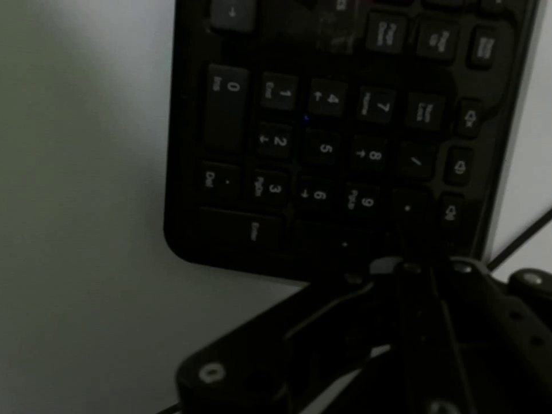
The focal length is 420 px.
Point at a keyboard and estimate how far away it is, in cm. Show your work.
Pixel: (344, 96)
Edge pixels: (169, 140), (508, 140)
Apparent size = 508 − 169 = 339 px
Actual size ≈ 13.7 cm
Distance = focal length × actual size / apparent size = 420 × 13.7 / 339 = 17.0 cm
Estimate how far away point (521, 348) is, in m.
0.086
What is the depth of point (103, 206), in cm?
18.8
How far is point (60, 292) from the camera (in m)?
0.196
